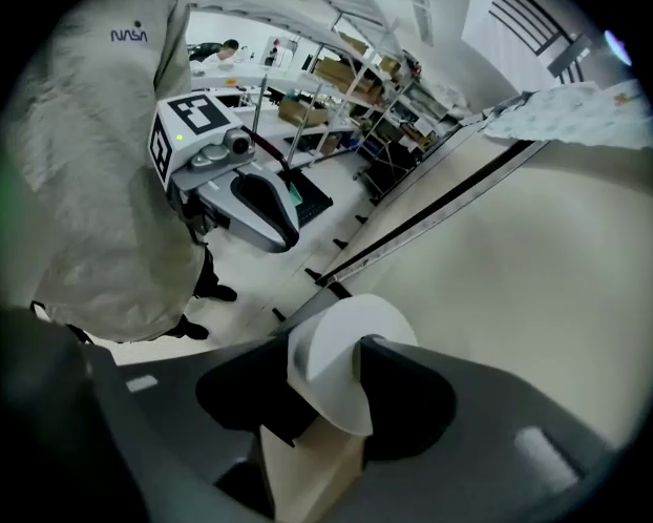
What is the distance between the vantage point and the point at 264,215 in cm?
14.6

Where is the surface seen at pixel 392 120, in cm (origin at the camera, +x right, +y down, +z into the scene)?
(111.8, -241.7, 205.5)

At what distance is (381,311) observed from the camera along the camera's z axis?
0.107 m

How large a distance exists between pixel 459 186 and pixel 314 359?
610 millimetres

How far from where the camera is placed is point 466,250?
0.208 meters

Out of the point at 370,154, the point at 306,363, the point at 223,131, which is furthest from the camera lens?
the point at 370,154

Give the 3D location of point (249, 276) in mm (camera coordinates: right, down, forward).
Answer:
(-577, 114, 1117)

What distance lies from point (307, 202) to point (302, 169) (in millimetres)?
637

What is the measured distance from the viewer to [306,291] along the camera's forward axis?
1.258 metres

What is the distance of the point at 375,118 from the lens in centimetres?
209.7

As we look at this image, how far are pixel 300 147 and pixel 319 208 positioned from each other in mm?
874

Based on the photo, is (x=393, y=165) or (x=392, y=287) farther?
(x=393, y=165)

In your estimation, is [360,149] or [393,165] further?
[360,149]

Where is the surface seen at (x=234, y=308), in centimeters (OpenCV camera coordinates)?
(-63.8, 32.6, 99.3)

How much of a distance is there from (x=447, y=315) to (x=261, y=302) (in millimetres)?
1144

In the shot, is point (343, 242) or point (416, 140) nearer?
point (343, 242)

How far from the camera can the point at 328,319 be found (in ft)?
0.309

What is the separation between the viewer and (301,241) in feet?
4.667

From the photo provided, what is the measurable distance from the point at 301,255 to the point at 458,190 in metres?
1.176

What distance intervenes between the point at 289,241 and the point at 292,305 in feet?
3.607

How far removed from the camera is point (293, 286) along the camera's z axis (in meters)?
1.231

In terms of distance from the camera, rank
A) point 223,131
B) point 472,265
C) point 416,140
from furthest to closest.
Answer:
point 416,140 → point 472,265 → point 223,131

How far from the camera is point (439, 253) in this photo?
28.3cm
